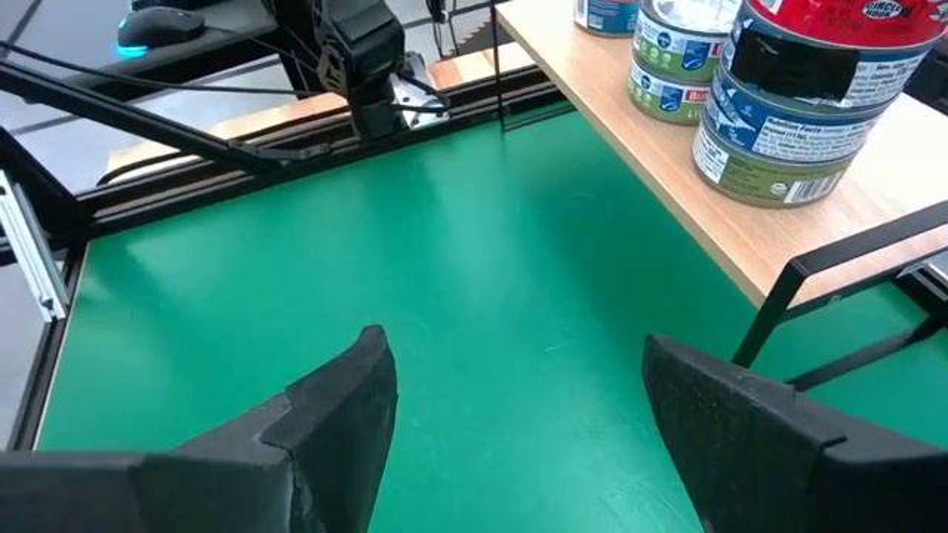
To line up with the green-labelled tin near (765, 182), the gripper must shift right.
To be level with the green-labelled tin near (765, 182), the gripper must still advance 16.8 centimetres.
